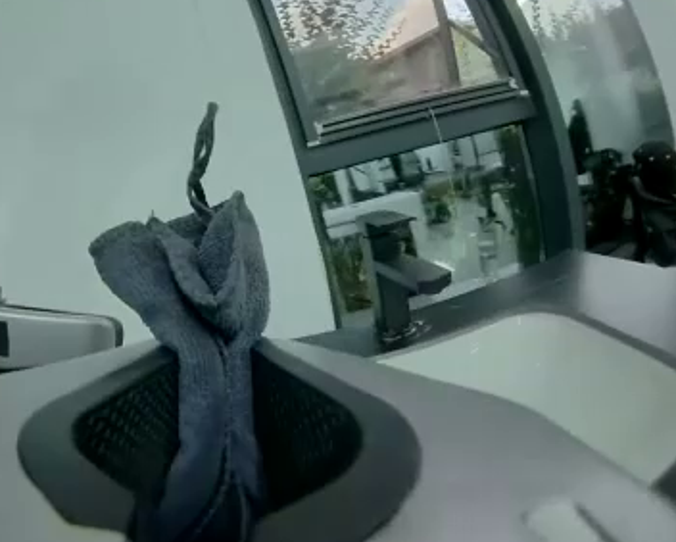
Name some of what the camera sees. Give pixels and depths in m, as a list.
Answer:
- cloth [193,343]: 0.087 m

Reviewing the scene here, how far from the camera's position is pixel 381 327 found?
46.9 centimetres

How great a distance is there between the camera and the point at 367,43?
716 millimetres

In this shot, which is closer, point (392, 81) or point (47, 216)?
point (47, 216)

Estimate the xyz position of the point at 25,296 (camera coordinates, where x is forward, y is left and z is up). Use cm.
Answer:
(44.2, 70.4, -11.6)

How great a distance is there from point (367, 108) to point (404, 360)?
646 mm

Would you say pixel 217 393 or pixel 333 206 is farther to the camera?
pixel 333 206

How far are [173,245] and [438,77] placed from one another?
94.8 centimetres

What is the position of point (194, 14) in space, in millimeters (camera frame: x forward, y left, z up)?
(355, 226, 467)

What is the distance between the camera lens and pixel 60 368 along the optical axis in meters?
0.060

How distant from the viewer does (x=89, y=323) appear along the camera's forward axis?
4.91 inches

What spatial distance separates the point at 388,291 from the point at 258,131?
32.4 cm

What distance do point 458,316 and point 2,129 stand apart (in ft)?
3.381

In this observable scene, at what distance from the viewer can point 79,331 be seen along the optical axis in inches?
4.76

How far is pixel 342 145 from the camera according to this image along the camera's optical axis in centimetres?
72.1

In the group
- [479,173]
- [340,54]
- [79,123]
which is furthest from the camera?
[479,173]

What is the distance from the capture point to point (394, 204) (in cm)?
91.0

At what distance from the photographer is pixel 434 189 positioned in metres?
0.916
